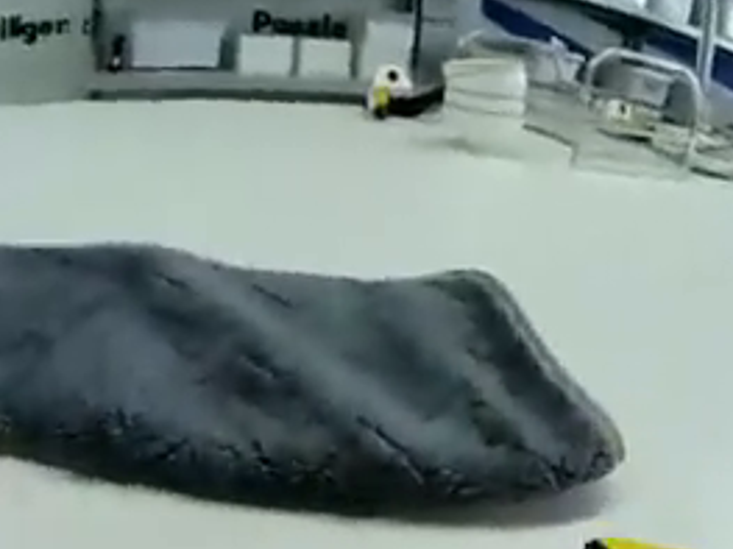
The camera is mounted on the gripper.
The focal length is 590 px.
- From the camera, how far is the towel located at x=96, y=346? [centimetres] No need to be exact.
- approximately 21 cm
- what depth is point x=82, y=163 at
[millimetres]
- approximately 552 mm
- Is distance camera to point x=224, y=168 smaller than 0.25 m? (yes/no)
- no
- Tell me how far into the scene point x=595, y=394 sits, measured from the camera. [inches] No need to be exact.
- approximately 10 in
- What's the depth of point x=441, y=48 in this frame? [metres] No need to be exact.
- approximately 2.54 m
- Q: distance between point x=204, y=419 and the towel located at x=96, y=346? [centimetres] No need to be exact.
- approximately 6 cm
